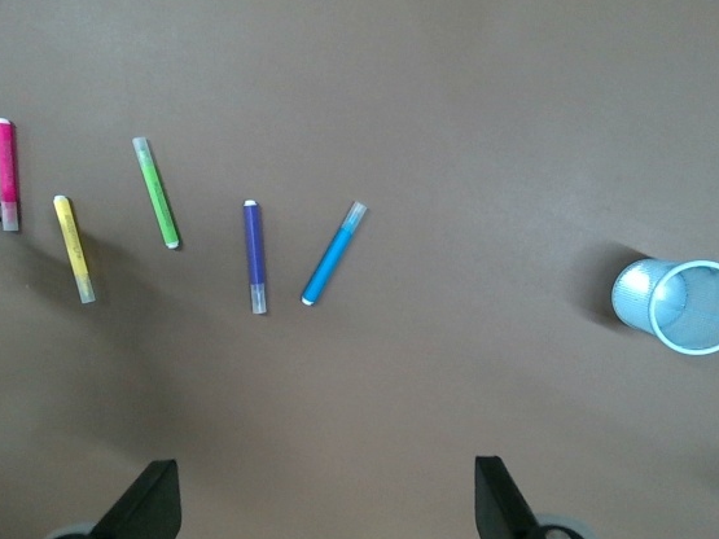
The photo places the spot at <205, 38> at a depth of 0.574 metres.
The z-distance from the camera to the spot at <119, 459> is 0.640 metres.
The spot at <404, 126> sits 0.566 metres from the camera.
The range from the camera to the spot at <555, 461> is 0.589 metres.
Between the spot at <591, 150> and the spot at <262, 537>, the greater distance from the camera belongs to the spot at <262, 537>.
